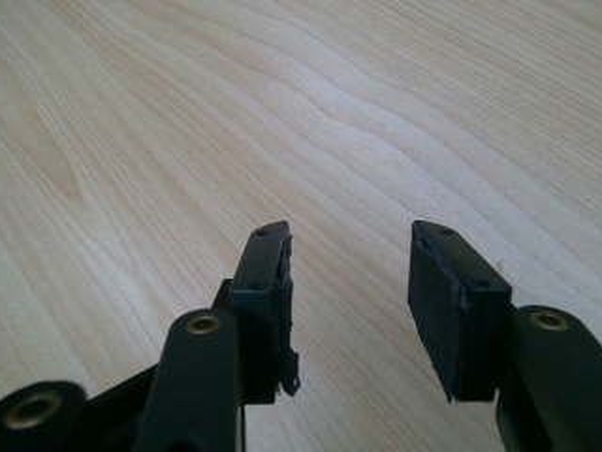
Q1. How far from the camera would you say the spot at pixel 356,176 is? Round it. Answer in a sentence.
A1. The spot at pixel 356,176 is at a depth of 7 in.

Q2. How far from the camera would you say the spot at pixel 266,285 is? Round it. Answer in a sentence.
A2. The spot at pixel 266,285 is at a depth of 3 in.

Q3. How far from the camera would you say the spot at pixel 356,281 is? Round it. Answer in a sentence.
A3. The spot at pixel 356,281 is at a depth of 6 in.

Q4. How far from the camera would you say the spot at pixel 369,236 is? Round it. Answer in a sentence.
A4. The spot at pixel 369,236 is at a depth of 6 in.

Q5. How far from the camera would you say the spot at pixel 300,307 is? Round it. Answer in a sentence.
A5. The spot at pixel 300,307 is at a depth of 6 in.

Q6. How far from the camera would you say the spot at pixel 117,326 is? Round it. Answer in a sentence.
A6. The spot at pixel 117,326 is at a depth of 7 in.

